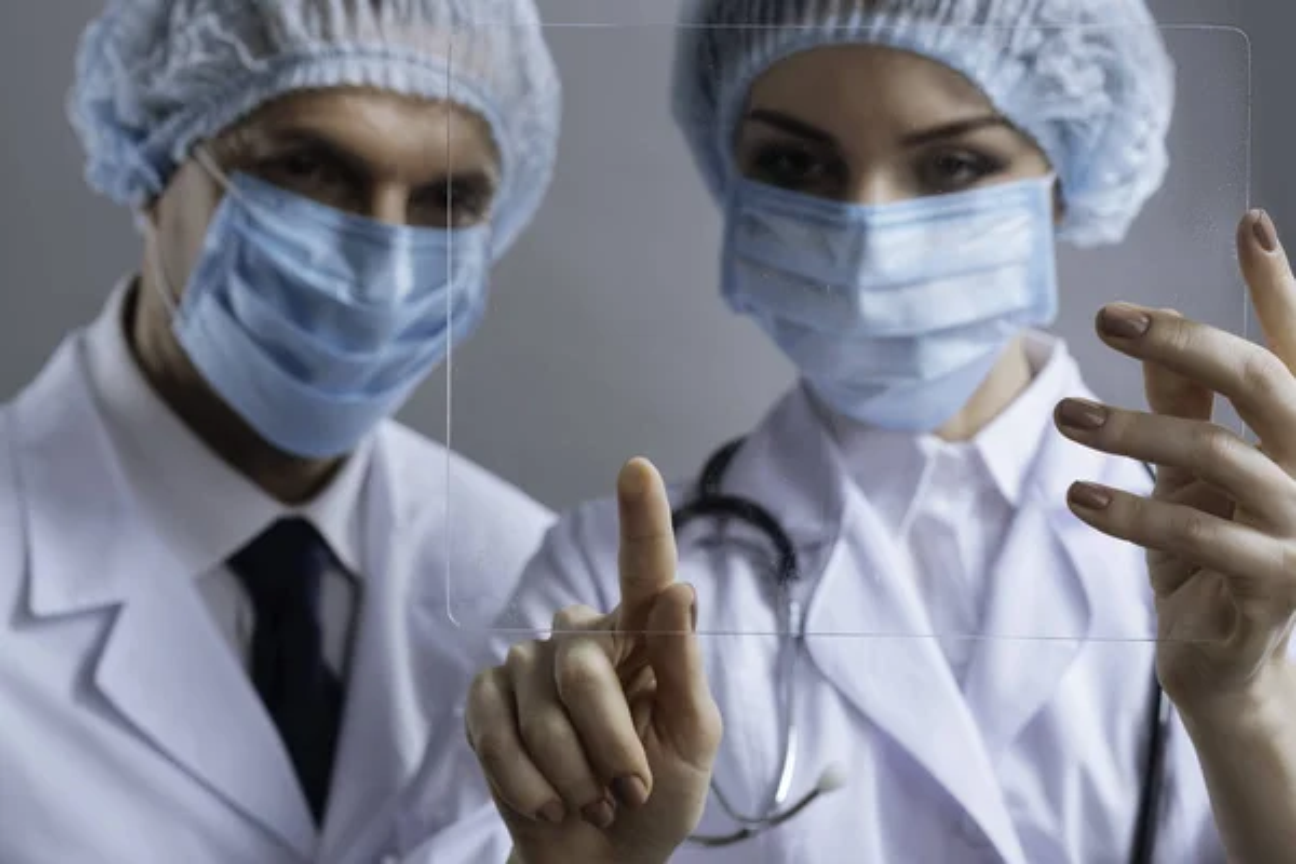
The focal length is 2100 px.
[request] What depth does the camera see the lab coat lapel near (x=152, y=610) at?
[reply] 94.6 centimetres
